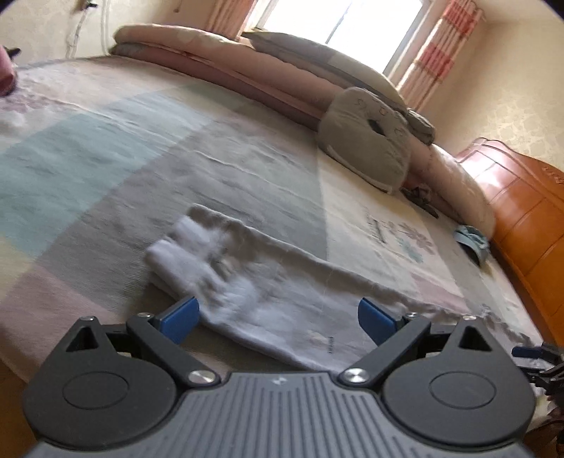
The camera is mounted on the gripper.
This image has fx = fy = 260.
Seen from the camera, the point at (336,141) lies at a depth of 66.2 centimeters.
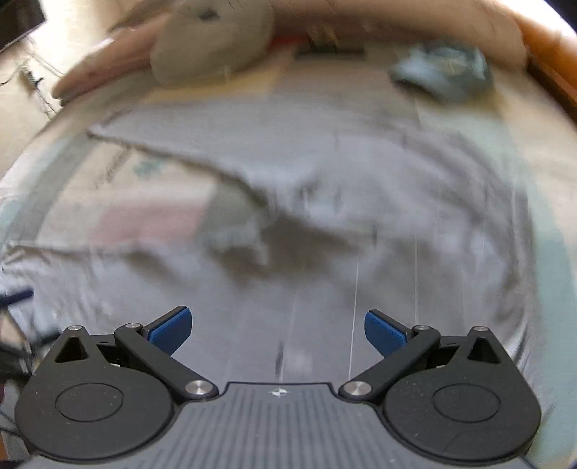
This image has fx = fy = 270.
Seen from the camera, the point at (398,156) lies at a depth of 26.4 centimeters.
